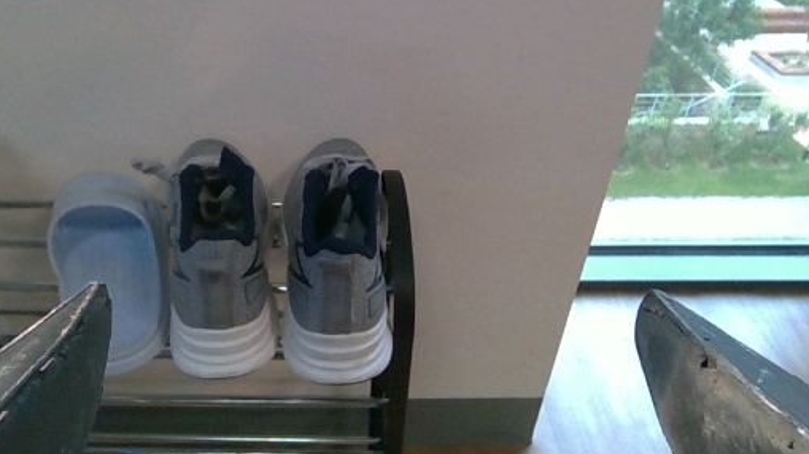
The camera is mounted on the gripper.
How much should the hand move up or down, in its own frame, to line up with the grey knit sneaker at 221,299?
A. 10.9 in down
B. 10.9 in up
A
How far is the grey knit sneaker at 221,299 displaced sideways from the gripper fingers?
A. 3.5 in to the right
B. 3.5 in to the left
B
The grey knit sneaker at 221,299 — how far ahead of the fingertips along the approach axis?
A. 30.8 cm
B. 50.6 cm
A
